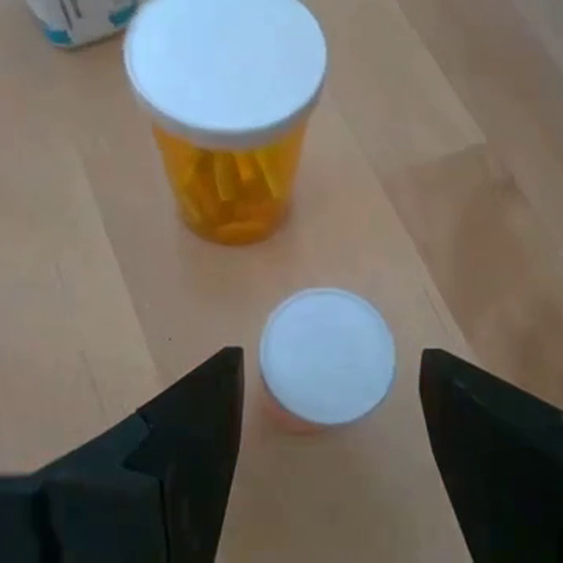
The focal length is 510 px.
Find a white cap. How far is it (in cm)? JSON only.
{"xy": [224, 57], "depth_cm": 11.1}
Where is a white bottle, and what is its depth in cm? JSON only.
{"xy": [82, 22], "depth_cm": 18.1}
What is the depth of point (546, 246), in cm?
17.6
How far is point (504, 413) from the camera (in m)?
0.073
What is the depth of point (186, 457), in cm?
6.4
